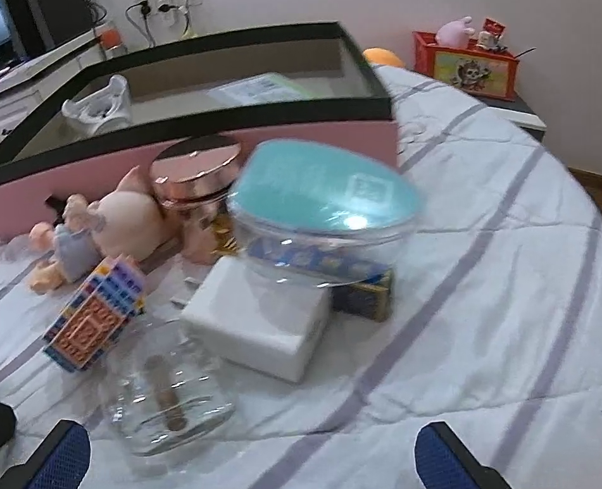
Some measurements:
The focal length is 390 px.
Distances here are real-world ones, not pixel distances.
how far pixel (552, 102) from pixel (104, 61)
1590 mm
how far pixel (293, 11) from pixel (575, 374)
1402 mm
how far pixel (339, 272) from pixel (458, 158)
160 mm
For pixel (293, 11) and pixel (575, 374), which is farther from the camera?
Pixel (293, 11)
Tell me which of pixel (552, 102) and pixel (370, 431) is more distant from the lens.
Pixel (552, 102)
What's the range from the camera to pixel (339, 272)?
140 mm
